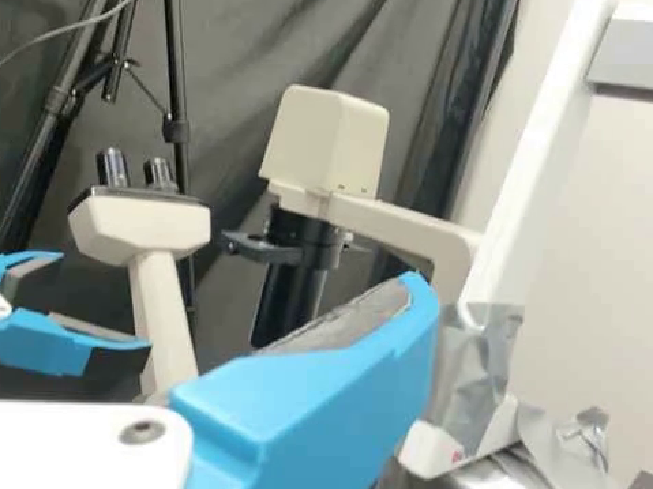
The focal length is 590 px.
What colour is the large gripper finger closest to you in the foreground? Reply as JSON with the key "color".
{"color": "blue"}
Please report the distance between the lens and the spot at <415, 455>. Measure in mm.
306 mm
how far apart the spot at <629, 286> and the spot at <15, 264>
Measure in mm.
850 mm
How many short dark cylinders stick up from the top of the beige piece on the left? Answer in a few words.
Two cylinders
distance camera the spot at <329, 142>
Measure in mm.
391 mm
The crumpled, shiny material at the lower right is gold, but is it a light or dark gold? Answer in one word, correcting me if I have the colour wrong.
Silver
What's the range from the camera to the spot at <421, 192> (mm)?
1212 mm
